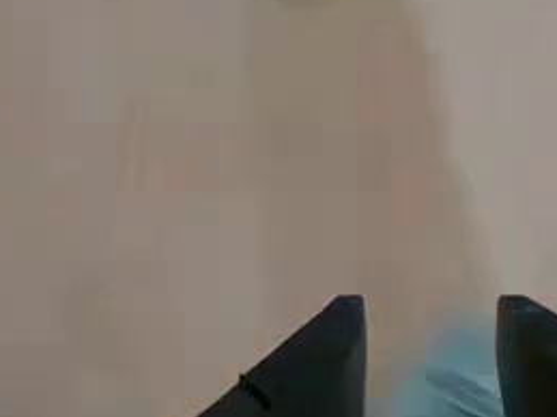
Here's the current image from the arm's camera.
| pixel (497, 93) to pixel (390, 18) dist (centimetres) | 3.5 |
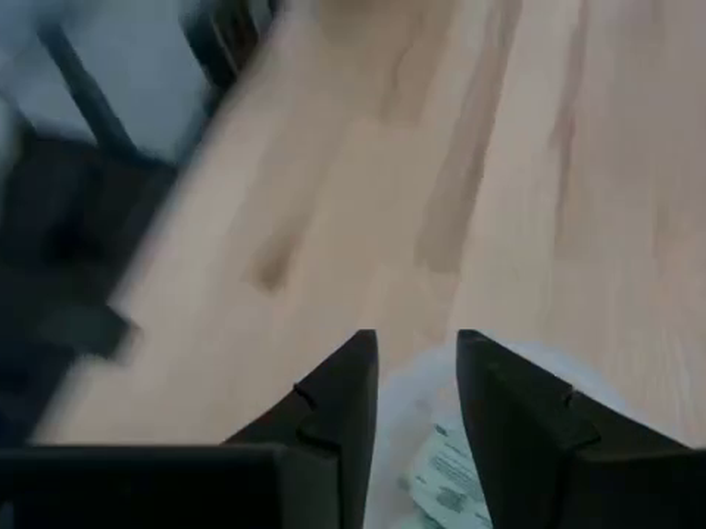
| pixel (444, 425) to the packets at (447, 478) dist (centimetres) | 2.3 |
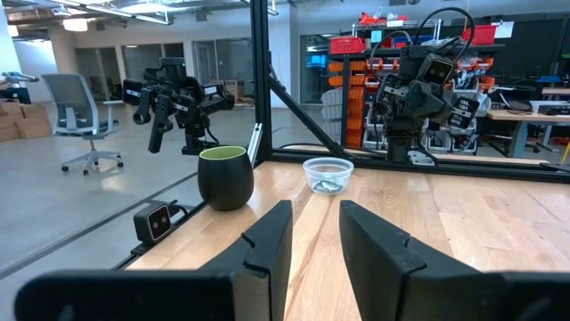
| pixel (102, 255) to the dark green round container at (224, 176) dist (centimetres) | 184.1 |
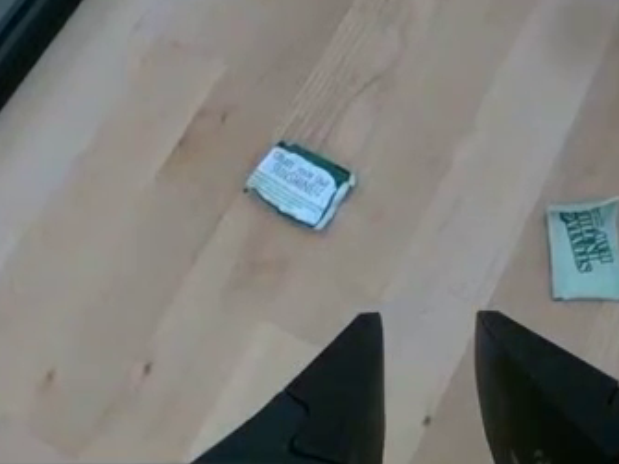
| the folded packet at (303, 185) to the flat packet at (588, 248) dist (centimetres) | 14.6 |
